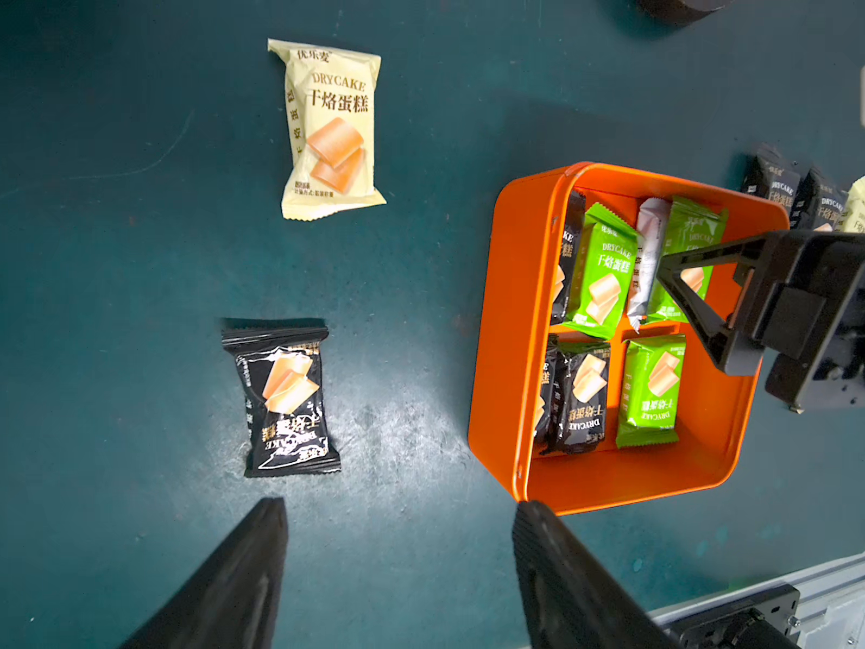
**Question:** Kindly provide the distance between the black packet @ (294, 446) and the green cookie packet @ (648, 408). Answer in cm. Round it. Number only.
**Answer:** 26

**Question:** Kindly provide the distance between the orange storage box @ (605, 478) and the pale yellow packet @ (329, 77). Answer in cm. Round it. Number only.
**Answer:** 28

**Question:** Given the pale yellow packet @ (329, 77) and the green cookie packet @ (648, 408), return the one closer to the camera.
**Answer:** pale yellow packet

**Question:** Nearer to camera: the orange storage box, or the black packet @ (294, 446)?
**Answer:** black packet

